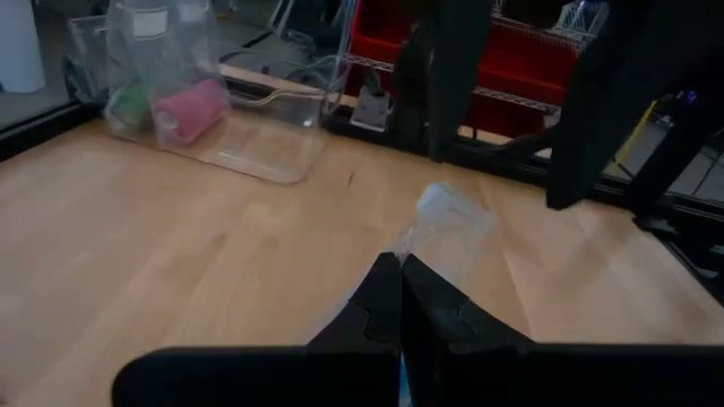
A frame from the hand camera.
How far apart are the pink roll at x=190, y=107 and the surface at x=375, y=34 in real space, point to point, in mm? Reply in plain English.
Looks like 1521 millimeters.
Is the pink roll at x=190, y=107 out past 200 millimeters from the camera?
yes
Which one's nearer, the surface at x=496, y=104 or the surface at x=225, y=113? Reply in plain English.
It looks like the surface at x=225, y=113 is nearer.
How far does the surface at x=595, y=123 lie from the point of view of this shot, in mm? Reply in plain English.
95 millimeters, roughly.
Please compare the surface at x=255, y=232 and the surface at x=653, y=231 and say which is nearer to the camera. Reply in plain English.
the surface at x=255, y=232
Out of the surface at x=697, y=360 and the surface at x=375, y=34, which is closer in? Reply in plain English.
the surface at x=697, y=360
Measure the straight-line distance from the surface at x=697, y=360 to the surface at x=653, y=231. Report lengths in mm. Reply in plain English.
Looks like 589 millimeters.
